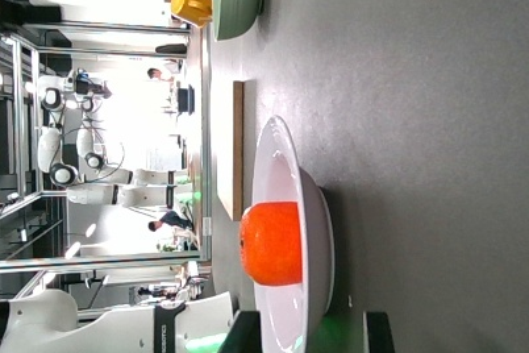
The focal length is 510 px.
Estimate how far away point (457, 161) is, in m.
0.212
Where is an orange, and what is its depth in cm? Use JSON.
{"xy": [273, 243], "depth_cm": 37.3}
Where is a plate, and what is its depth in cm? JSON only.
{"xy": [286, 146], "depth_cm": 36.5}
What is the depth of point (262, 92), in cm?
66.5
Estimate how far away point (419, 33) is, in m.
0.244
